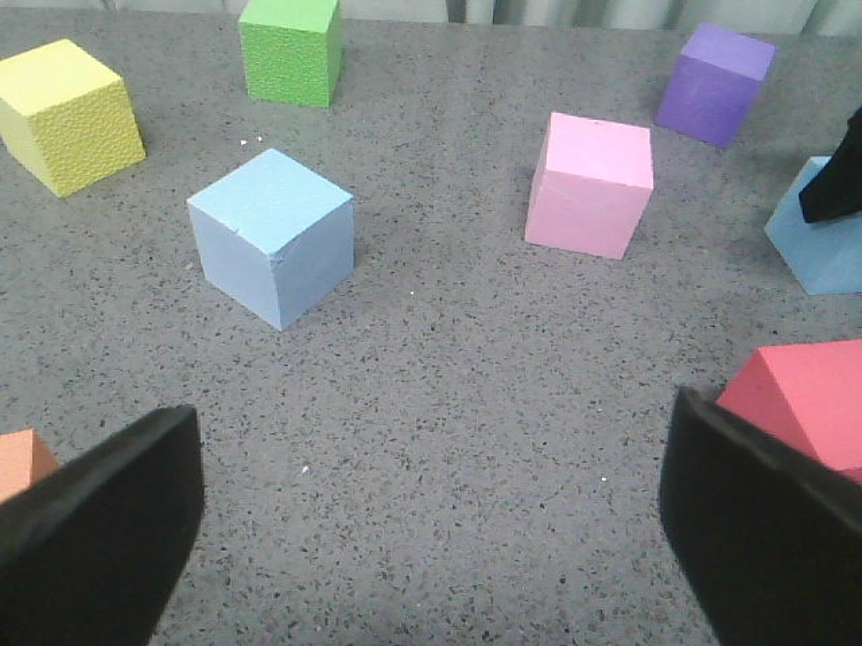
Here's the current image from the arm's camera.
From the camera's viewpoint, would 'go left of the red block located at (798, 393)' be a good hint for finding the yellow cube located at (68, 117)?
yes
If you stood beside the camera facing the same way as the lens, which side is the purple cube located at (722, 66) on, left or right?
right
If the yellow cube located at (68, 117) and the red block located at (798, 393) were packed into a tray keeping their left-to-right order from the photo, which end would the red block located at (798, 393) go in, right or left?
right
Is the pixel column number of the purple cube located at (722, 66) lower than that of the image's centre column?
no
